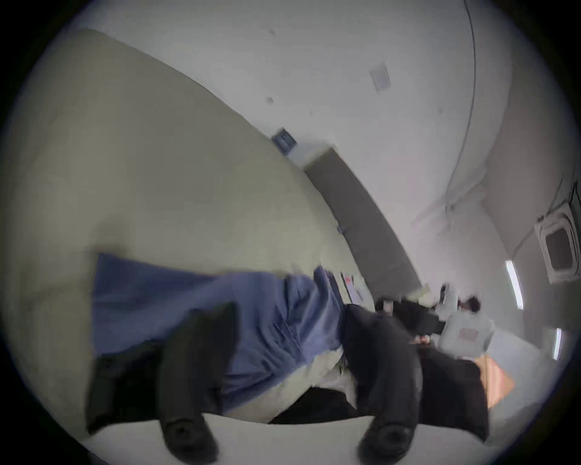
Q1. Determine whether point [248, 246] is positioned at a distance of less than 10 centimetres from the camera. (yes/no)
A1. no

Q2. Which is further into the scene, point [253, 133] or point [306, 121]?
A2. point [306, 121]

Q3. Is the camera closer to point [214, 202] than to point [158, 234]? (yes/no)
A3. no

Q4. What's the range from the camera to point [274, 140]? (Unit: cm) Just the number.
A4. 109.7

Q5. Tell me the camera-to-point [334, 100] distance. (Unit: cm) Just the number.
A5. 93.2

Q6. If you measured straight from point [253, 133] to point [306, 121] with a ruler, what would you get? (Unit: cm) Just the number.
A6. 50.0

